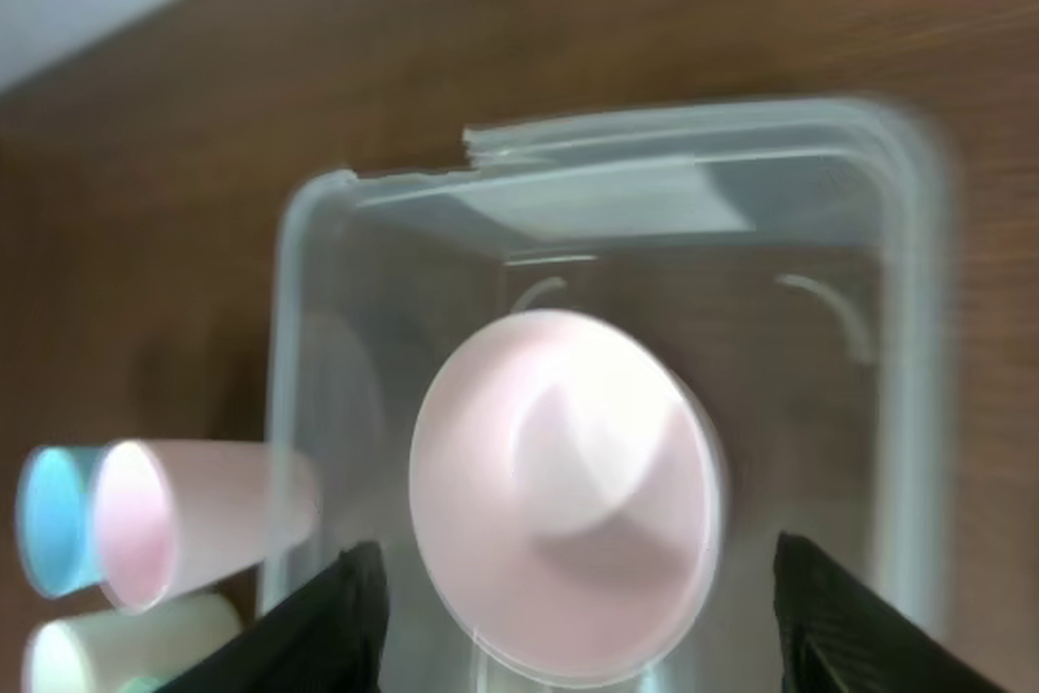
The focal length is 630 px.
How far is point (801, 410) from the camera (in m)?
0.21
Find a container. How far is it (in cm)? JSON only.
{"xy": [735, 224], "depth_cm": 19.8}
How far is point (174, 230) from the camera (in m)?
0.44
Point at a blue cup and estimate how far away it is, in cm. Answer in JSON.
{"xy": [60, 468], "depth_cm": 33.9}
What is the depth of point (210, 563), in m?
0.29
